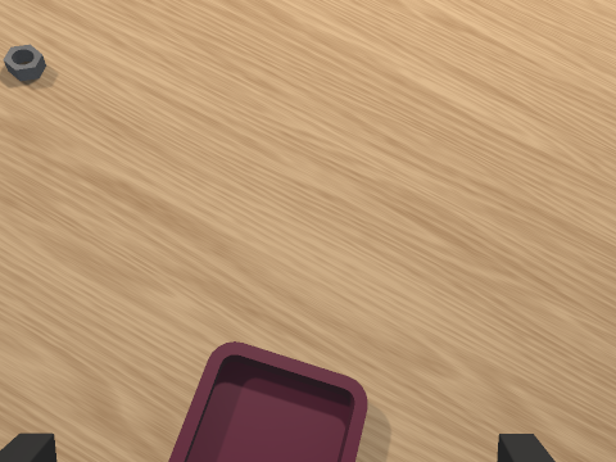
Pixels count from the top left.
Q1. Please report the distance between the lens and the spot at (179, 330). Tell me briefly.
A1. 10.1 inches or so.

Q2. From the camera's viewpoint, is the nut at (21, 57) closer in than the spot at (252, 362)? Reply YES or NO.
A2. NO

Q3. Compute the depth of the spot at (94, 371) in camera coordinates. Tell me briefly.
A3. I'd say 9.6 inches.

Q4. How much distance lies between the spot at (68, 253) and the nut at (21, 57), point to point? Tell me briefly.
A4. Somewhere around 4.6 inches.

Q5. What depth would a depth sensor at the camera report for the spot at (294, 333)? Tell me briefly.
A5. I'd estimate 10.3 inches.

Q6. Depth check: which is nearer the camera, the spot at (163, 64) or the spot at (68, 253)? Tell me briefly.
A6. The closer one is the spot at (68, 253).

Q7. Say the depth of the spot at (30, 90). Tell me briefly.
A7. Somewhere near 12.0 inches.

